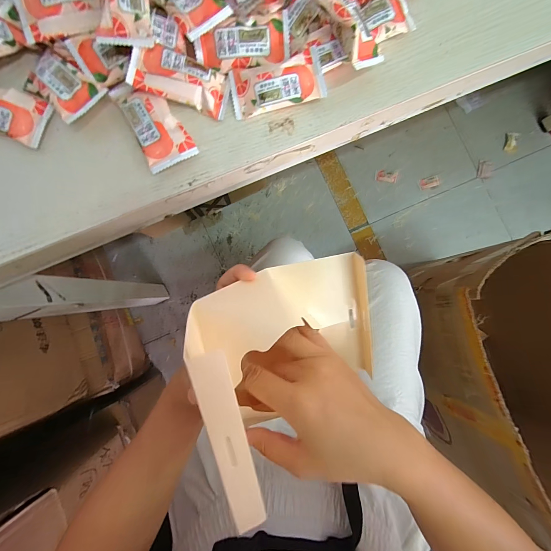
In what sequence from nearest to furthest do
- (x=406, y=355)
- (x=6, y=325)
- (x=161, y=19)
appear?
(x=161, y=19) < (x=406, y=355) < (x=6, y=325)

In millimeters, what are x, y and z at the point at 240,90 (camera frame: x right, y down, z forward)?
(-29, -153, 232)

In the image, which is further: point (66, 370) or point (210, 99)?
point (66, 370)

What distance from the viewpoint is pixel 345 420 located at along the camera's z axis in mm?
184

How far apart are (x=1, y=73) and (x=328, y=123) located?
27.1 cm

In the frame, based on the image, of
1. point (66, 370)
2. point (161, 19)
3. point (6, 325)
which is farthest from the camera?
point (66, 370)

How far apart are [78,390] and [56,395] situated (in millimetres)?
71

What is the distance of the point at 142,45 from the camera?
21.0cm

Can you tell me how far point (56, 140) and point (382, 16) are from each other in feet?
0.938

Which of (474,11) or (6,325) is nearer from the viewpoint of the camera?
(474,11)

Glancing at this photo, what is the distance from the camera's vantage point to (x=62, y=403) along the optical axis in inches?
21.55

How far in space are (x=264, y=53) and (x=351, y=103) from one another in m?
0.082

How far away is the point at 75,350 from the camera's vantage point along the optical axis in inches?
24.58

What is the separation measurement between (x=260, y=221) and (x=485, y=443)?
79.9cm

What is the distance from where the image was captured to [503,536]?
22.1 cm

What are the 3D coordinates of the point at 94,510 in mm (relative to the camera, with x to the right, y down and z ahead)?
(-152, 198, 236)

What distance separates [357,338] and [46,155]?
12.15 inches

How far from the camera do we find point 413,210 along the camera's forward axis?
0.989 m

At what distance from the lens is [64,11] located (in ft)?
0.685

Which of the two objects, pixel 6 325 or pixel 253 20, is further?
pixel 6 325

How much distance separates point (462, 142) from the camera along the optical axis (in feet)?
3.307

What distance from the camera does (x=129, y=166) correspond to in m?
0.229

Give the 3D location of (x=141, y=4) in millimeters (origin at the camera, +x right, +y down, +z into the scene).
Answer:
(-98, -198, 205)
